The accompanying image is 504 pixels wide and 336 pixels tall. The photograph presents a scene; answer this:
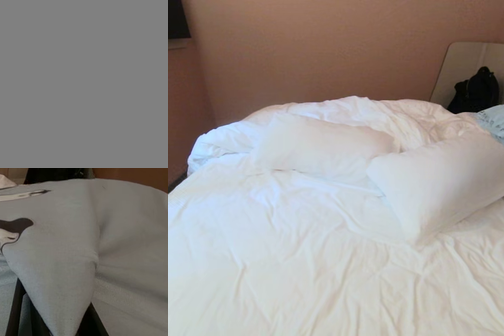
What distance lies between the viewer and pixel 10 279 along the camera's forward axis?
0.415ft

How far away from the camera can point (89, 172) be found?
171.0 centimetres

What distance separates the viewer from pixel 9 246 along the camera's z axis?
0.128 meters

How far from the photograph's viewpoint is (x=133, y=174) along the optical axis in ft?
4.181
